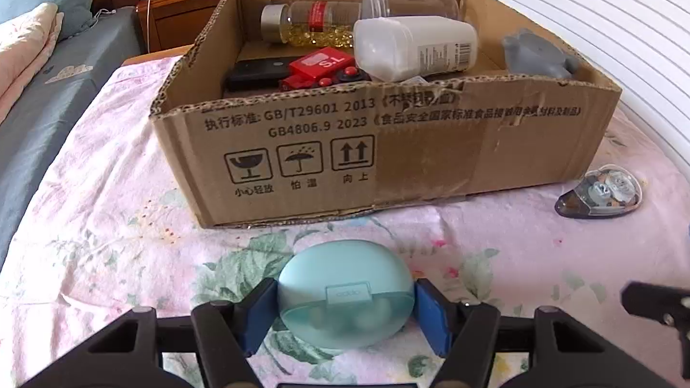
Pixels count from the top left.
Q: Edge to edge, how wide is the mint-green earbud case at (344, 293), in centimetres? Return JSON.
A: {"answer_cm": 5.3}
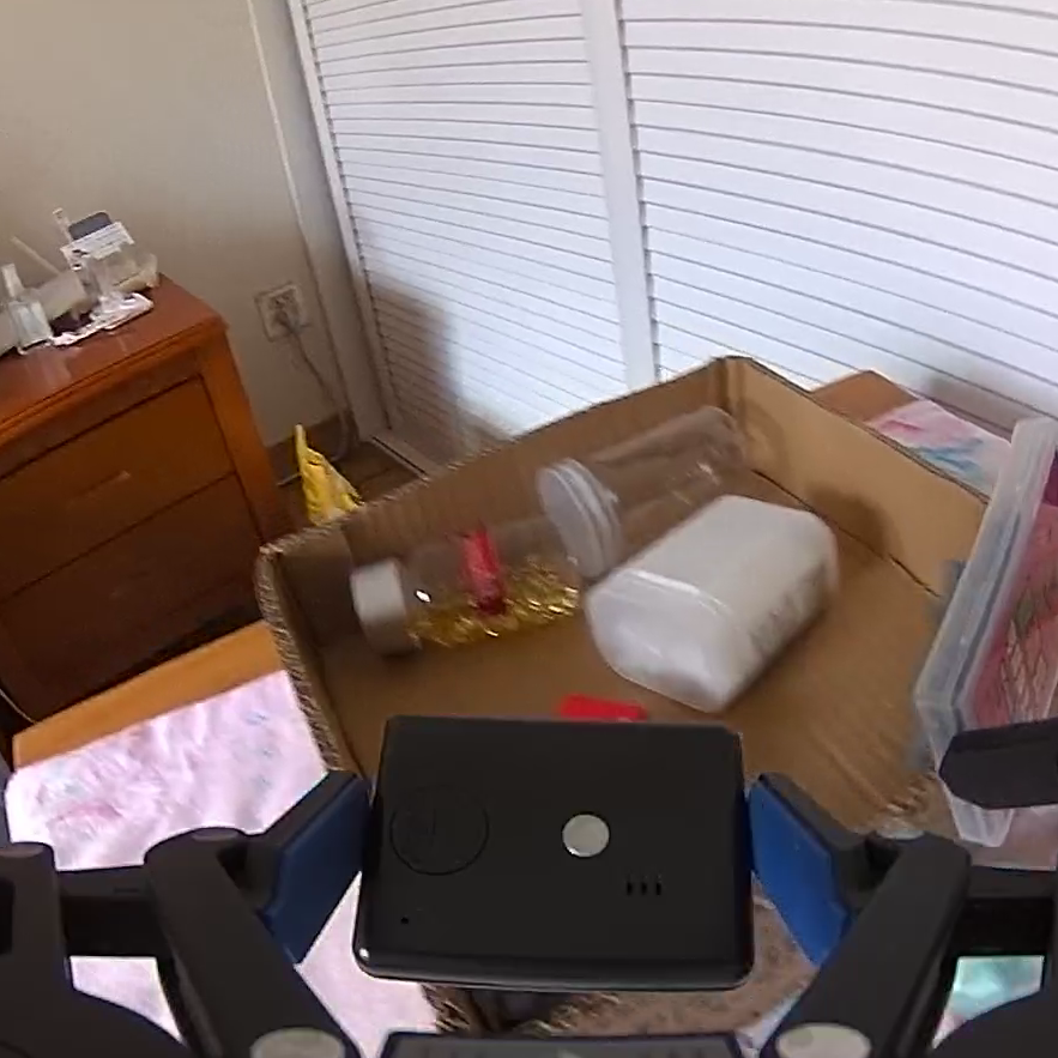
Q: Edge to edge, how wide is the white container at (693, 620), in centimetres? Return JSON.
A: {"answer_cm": 6.2}
